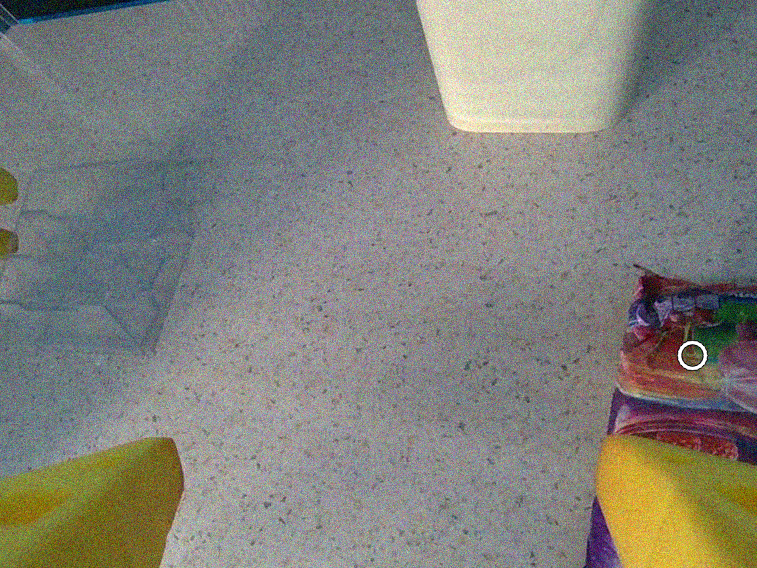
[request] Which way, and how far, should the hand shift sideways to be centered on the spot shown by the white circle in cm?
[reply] Right 12.2 cm
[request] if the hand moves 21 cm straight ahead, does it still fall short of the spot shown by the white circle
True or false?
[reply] False
